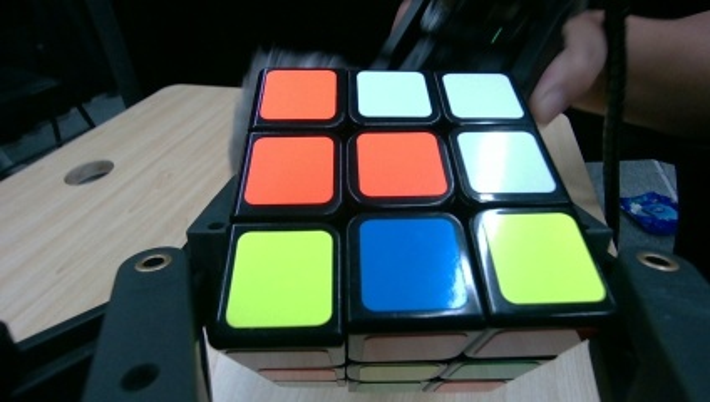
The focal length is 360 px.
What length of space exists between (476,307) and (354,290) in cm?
2.2

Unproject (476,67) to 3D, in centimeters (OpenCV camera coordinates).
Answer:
(5.6, -6.1, 16.6)

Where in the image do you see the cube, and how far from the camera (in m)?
[402, 201], 0.078 m

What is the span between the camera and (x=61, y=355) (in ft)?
0.216

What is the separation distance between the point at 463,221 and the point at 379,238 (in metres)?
0.020

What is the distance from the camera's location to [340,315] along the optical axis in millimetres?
65

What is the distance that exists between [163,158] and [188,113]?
11.9 cm

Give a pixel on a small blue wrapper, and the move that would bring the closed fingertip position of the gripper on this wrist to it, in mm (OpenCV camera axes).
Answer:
(650, 208), offset (941, 21, 1048)

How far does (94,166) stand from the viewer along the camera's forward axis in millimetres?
409

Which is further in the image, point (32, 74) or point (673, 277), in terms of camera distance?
point (32, 74)

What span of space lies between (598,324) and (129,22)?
1380 mm

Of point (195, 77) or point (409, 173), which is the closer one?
point (409, 173)

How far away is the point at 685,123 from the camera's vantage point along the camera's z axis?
0.280m

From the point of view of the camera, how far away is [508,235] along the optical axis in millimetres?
72

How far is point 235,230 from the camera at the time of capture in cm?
7.4

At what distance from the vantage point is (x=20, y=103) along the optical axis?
1.413 m

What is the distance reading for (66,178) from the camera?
0.395 m

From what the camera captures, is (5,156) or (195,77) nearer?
(195,77)

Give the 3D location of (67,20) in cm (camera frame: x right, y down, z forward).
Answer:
(-142.4, -89.4, 178.8)
